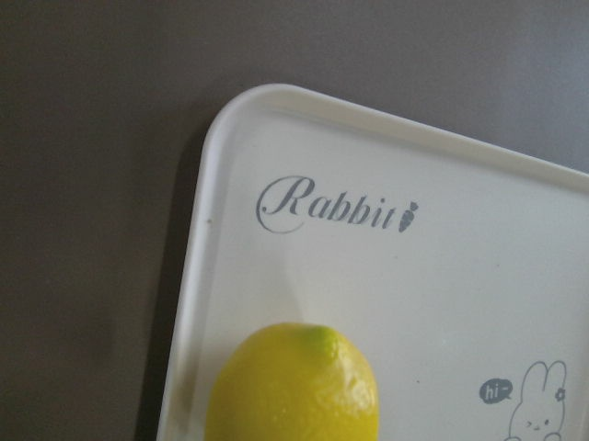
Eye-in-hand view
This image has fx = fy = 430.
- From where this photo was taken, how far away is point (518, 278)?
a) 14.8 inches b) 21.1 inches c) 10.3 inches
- c
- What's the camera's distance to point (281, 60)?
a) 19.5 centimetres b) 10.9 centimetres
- a
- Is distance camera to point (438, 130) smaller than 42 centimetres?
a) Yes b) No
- a
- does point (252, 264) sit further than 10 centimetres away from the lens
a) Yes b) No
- a
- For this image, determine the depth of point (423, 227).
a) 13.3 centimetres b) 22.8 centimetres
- b
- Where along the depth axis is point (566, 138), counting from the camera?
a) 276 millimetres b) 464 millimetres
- a
